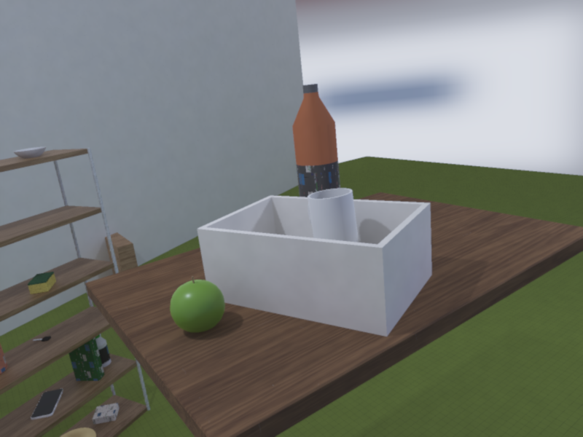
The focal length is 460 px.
How far back is the spot at pixel x=249, y=217 relative to the mug @ x=333, y=215, as seen by the camera?
[1] 5 inches
[2] 10 inches
[3] 7 inches
[1]
Please estimate how far the spot at pixel x=23, y=301 lies from the mug @ x=333, y=215.
[1] 47 inches
[2] 24 inches
[1]
Which is nearest the camera out of the spot at pixel x=422, y=262 and the bottle @ x=315, y=145?
[1] the bottle @ x=315, y=145
[2] the spot at pixel x=422, y=262
[2]
Is the spot at pixel x=418, y=396 further away from the camera than the spot at pixel x=103, y=312?
[1] Yes
[2] No
[1]
